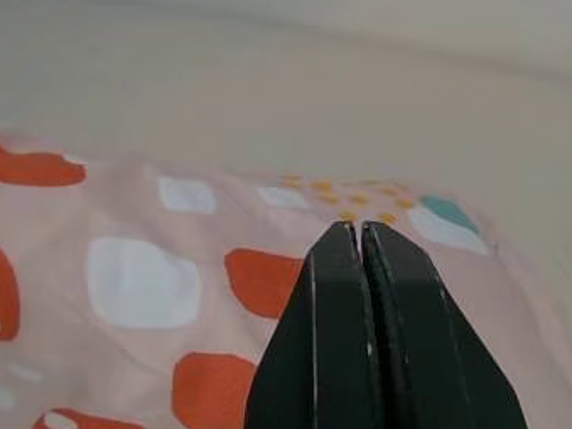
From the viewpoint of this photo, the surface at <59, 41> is 80.8 cm away.
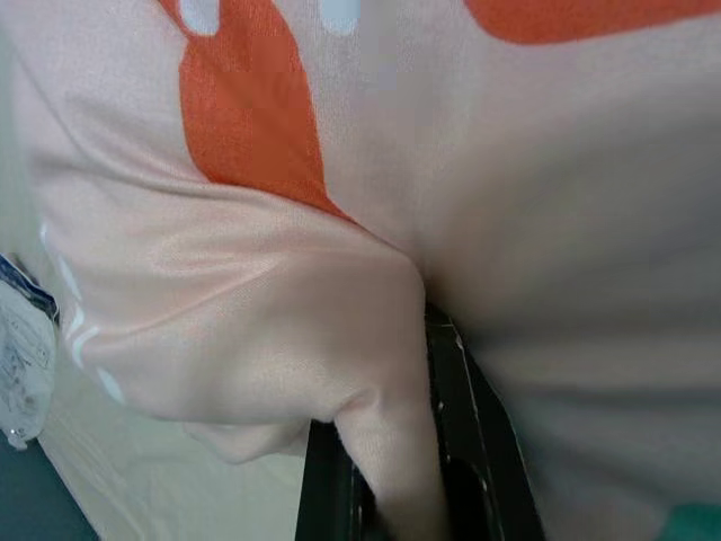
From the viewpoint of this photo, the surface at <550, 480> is 8.8 cm away.
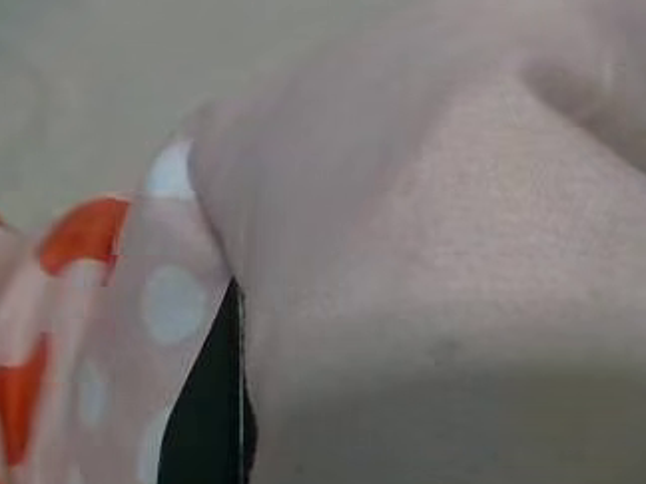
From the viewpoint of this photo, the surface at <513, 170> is 7.3 cm away.
